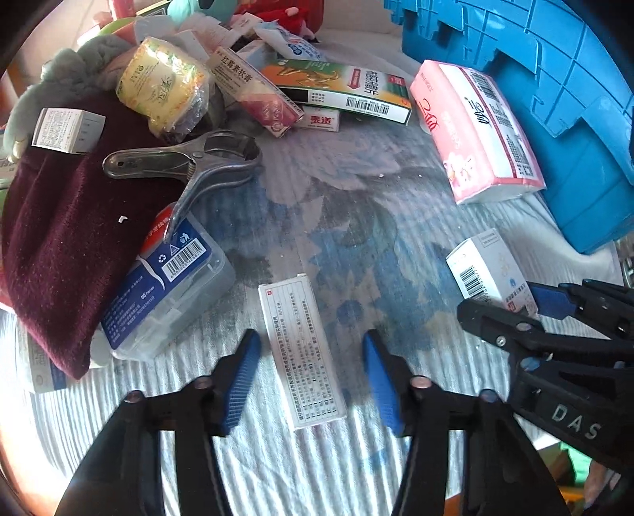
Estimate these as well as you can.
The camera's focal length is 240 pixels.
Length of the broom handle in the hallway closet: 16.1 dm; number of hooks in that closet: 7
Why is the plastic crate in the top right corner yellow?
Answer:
It's actually blue, not yellow.
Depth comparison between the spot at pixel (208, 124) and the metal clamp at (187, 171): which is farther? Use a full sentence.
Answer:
Seen from the camera, of the spot at pixel (208, 124) and the metal clamp at (187, 171) the further one is the spot at pixel (208, 124).
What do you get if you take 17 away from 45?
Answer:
Taking 17 away from 45 leaves 28.
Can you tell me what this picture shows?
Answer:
Black robot grippers with blue pads reach over a cloth-covered surface scattered with small boxes, a pink pack, a metal clamp, a dark maroon cloth and a blue plastic crate.
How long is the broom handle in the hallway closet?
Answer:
The broom handle is 16.1 dm long.
